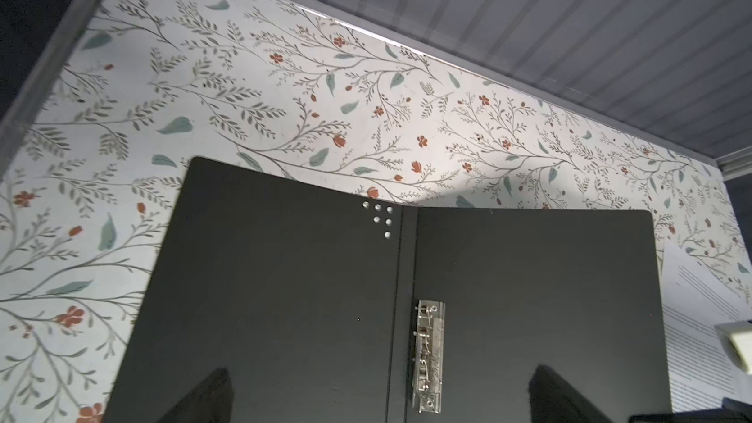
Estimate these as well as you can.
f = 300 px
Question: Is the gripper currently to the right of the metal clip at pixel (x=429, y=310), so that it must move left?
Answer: No

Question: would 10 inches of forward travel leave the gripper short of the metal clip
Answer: No

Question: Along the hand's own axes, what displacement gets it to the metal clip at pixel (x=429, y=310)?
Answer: Right by 2.2 inches, down by 5.6 inches, forward by 7.0 inches

